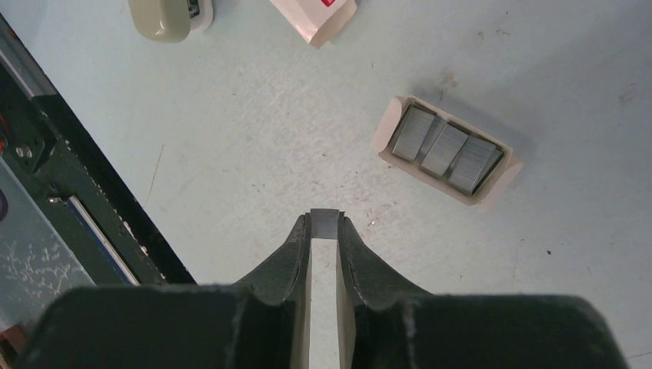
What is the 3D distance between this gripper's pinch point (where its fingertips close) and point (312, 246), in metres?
0.085

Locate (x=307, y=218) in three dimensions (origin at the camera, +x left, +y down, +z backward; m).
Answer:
(0.009, 0.014, -0.137)

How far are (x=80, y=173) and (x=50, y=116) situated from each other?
5.9 cm

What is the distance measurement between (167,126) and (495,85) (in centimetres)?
22.2

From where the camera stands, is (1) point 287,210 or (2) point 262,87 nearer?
(2) point 262,87

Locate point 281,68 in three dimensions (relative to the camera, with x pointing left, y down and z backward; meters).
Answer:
(0.028, -0.068, -0.195)

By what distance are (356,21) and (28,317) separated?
65.7 cm

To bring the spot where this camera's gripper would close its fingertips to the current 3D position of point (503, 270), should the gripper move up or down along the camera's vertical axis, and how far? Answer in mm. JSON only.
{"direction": "down", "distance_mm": 30}

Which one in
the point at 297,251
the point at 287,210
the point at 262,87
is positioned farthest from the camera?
the point at 287,210

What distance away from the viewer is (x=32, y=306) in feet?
1.595

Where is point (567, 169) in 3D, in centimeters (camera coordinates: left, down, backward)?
(-11.0, -0.7, -15.2)

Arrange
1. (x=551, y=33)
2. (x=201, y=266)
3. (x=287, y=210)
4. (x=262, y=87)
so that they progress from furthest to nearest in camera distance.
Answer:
1. (x=201, y=266)
2. (x=287, y=210)
3. (x=262, y=87)
4. (x=551, y=33)

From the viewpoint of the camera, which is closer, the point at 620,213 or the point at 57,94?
the point at 620,213

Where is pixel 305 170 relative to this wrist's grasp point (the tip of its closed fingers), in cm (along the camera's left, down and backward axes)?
(1.3, -2.6, -6.2)

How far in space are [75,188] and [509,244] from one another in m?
0.384

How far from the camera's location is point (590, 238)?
0.157 m

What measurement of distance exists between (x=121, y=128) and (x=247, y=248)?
0.480 feet

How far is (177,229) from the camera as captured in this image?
0.288 meters

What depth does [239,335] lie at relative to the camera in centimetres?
3.1

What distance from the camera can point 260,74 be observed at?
20.2cm

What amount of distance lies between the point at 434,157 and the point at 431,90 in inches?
1.32

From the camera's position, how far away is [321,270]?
23.5 cm

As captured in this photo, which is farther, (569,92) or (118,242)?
(118,242)

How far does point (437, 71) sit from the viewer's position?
16.1 cm

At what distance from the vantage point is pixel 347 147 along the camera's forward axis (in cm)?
19.4

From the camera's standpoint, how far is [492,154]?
0.157 meters

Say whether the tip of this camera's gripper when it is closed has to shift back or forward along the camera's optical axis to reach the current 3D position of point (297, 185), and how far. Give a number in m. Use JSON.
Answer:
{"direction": "forward", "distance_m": 0.069}
